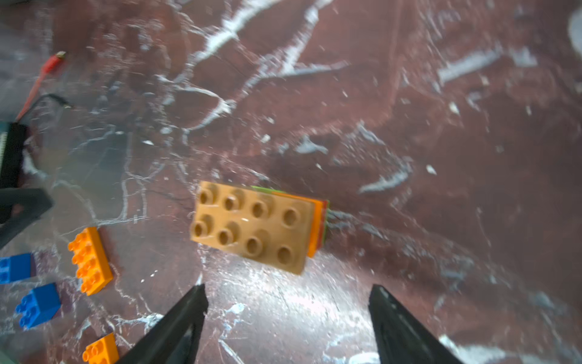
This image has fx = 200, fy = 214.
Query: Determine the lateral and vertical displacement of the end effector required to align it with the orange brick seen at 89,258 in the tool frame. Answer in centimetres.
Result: left: 22.3 centimetres, down: 9.1 centimetres
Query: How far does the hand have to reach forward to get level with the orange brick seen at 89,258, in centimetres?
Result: 10.4 centimetres
